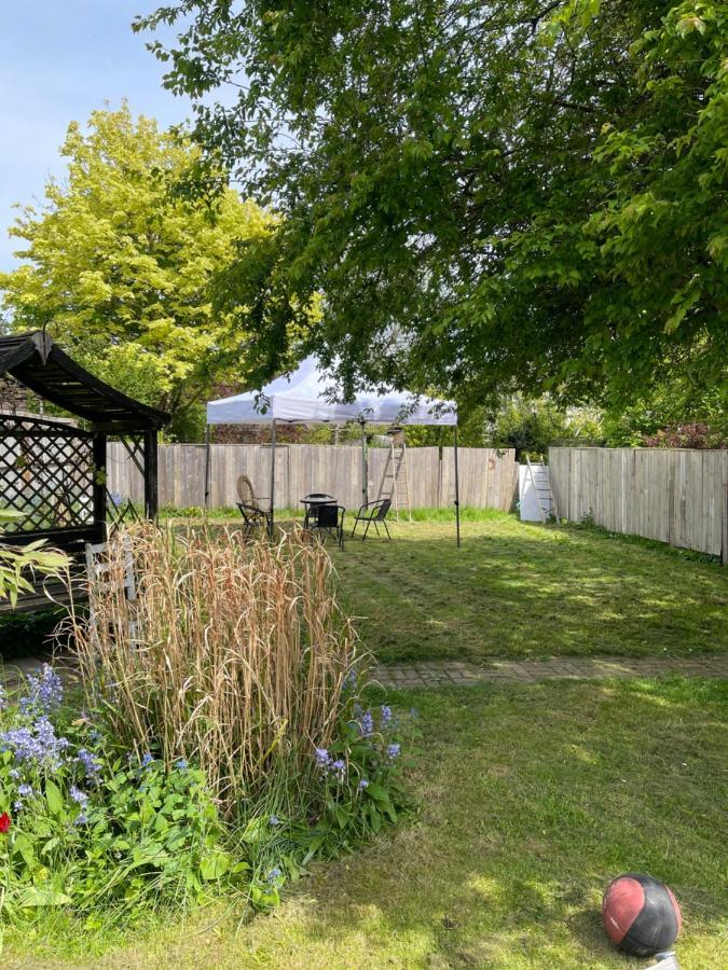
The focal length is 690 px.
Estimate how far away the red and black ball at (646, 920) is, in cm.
208.8
